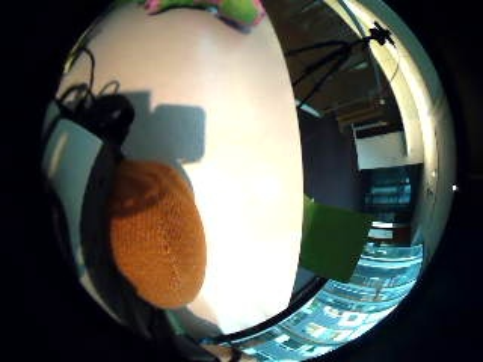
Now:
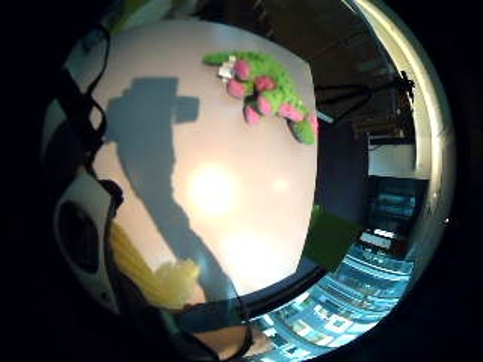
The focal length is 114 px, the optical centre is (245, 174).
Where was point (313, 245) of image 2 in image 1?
[311, 250]
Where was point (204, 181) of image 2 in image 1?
out of view
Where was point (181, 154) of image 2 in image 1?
out of view
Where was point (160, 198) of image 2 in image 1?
out of view
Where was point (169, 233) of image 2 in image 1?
out of view
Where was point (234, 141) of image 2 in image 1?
out of view
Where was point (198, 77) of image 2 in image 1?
out of view
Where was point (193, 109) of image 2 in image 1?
out of view
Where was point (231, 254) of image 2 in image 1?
out of view
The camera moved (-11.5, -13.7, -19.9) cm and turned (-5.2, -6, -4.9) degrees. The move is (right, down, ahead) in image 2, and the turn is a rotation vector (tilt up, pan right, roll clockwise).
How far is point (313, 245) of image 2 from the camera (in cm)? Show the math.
Match in image 1: (311, 250)
Lens distortion: too large to triangulate
Depth by eye ≈ 69.6 cm
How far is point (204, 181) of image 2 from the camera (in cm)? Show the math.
Match in image 1: out of view, so can't triangulate
Depth by eye ≈ 18.9 cm
